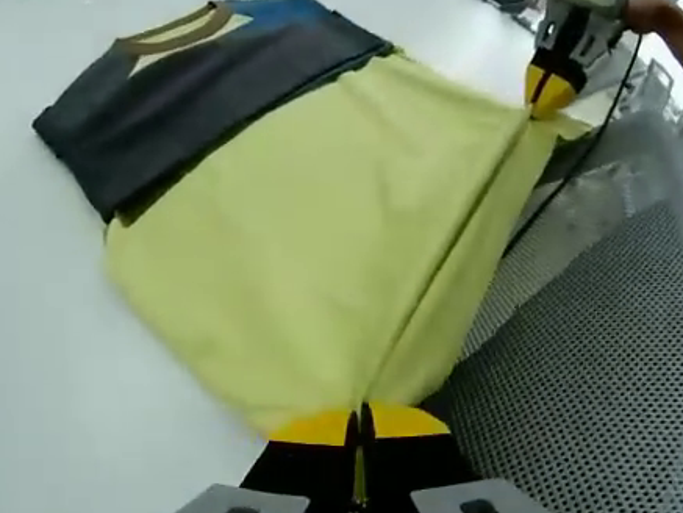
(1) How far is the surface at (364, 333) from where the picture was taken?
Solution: Approx. 14.2cm.
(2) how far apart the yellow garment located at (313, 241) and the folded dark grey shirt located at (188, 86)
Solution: Approx. 17.1cm.
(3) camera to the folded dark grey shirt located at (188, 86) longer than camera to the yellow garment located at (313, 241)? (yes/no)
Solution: Yes.
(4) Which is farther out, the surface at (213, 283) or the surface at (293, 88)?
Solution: The surface at (293, 88).
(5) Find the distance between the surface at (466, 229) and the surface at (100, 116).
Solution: Approx. 26.4cm.
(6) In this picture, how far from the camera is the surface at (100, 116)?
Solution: Approx. 18.3cm.
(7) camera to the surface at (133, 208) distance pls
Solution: Approx. 17.3cm.
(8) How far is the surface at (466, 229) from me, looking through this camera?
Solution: Approx. 17.2cm.
